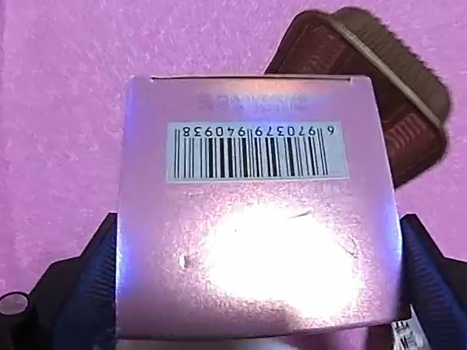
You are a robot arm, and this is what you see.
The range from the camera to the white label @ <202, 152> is 104mm.
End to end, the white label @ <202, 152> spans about 47mm.
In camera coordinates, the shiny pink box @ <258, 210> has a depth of 99mm.
